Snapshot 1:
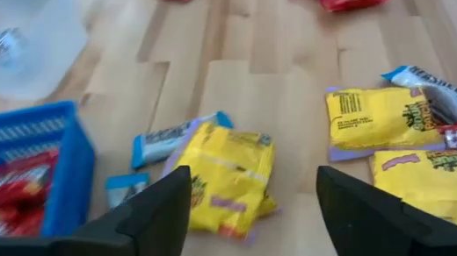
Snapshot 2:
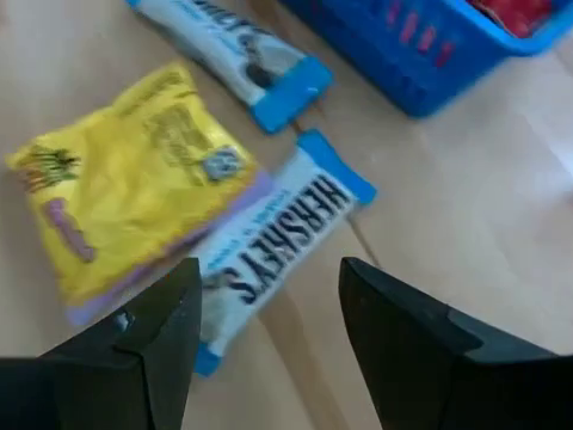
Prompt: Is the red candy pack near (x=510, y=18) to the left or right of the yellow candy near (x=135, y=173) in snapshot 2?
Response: Right

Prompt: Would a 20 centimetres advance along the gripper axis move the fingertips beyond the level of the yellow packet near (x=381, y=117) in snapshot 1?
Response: Yes

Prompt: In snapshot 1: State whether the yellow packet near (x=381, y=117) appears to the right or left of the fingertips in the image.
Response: Right

